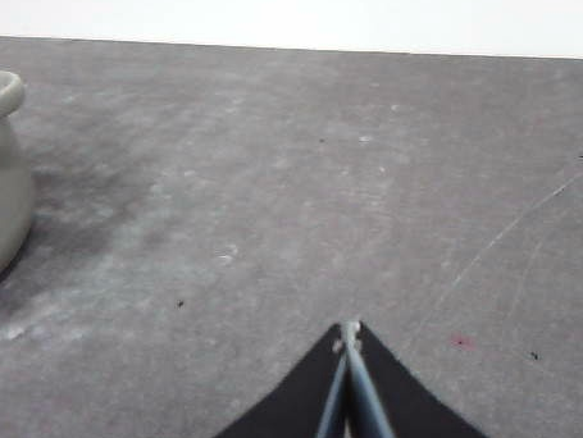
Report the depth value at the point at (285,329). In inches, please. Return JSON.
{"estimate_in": 12.4}

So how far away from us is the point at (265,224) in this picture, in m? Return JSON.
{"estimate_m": 0.407}

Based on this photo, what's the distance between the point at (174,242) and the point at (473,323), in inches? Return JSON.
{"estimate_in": 7.9}

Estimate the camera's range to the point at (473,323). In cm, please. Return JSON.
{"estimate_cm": 30.5}

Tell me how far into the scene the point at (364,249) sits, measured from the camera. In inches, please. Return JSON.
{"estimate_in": 14.7}

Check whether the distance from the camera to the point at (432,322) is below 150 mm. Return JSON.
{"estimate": false}

